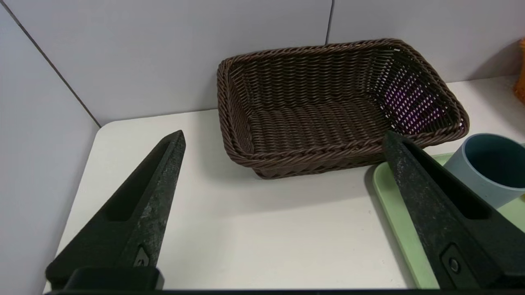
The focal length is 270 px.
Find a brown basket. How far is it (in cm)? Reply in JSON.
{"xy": [314, 99], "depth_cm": 45.7}
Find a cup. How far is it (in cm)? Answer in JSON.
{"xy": [485, 164], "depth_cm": 30.9}
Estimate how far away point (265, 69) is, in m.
0.409
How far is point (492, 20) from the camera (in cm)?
40.4
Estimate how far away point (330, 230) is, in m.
0.336
